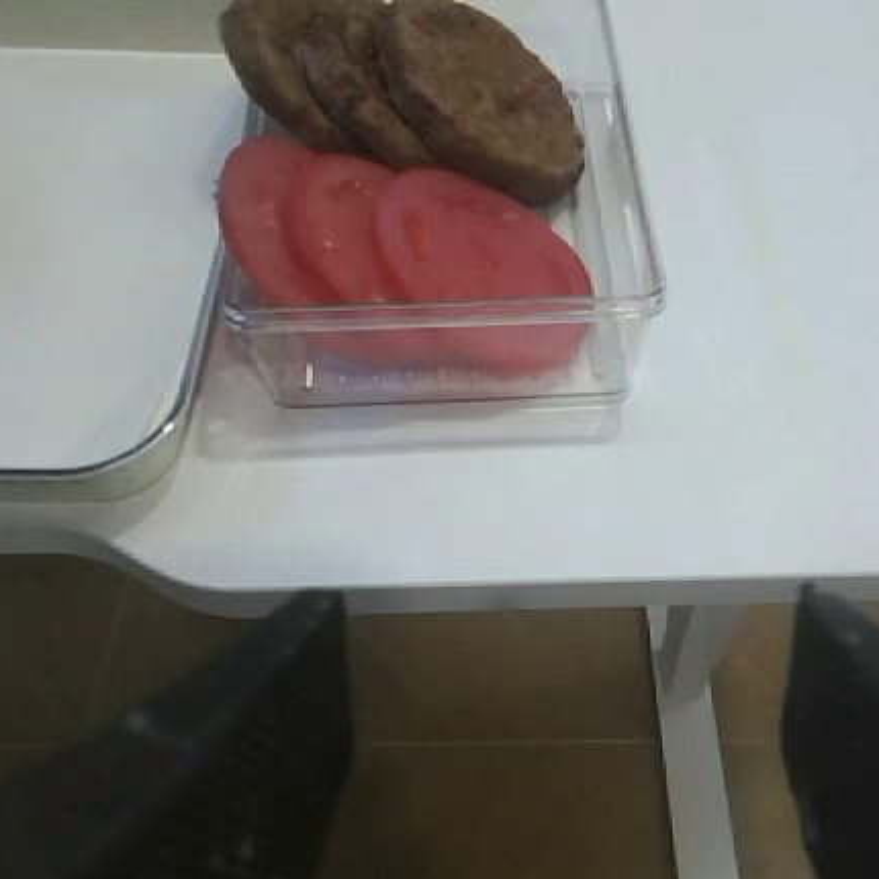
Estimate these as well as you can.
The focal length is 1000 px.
What is the two-direction offset between the gripper axis and the brown patty located at (475, 93)?
Shift it 3.4cm left and 5.8cm up.
how far do the fingers have to go forward to get to the brown patty located at (475, 93)
About 29.1cm, forward only.
